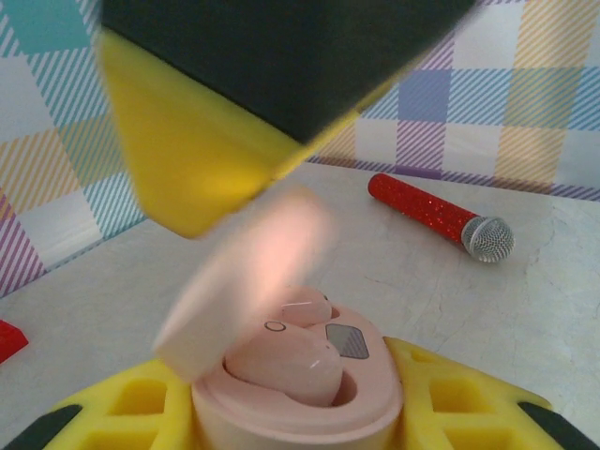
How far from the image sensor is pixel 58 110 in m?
0.48

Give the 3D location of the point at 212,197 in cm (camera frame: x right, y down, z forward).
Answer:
(-1.4, -0.5, 6.4)

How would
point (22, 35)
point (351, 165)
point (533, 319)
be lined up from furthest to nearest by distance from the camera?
point (351, 165)
point (22, 35)
point (533, 319)

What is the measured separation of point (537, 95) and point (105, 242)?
2.254 ft

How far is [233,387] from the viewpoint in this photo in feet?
0.20

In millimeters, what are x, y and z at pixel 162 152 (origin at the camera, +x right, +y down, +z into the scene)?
(-22, -12, 61)

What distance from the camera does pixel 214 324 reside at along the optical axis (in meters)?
0.06

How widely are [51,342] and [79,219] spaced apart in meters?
0.21

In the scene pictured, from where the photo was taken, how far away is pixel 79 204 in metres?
0.53

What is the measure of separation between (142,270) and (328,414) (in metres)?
0.46

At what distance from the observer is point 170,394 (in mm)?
64

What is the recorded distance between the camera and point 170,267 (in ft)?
1.53

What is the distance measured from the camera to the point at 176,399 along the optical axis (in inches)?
2.48

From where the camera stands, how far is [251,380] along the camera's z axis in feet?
0.22

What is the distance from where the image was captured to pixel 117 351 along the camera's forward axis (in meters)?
0.35

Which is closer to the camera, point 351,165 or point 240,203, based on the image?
point 240,203

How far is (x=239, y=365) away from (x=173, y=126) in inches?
1.71

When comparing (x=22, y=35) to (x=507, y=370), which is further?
(x=22, y=35)

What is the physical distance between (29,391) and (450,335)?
375 millimetres

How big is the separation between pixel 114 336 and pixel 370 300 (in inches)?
10.32

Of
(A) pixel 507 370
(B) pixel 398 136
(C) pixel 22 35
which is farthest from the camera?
(B) pixel 398 136

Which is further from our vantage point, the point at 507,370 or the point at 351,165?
the point at 351,165

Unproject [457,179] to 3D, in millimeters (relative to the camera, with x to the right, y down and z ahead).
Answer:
(302, -86, 677)
